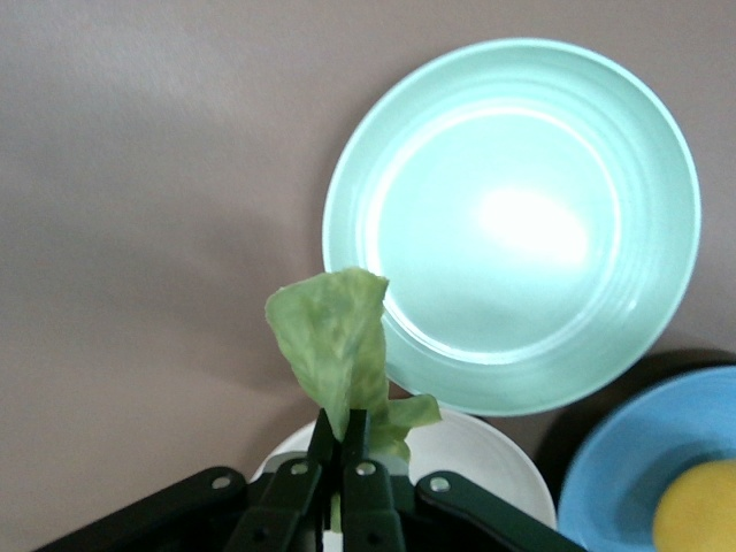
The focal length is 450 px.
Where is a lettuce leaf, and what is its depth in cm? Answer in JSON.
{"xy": [334, 345], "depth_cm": 14.0}
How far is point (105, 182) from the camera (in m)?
0.250
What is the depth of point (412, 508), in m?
0.108
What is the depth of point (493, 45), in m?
0.212
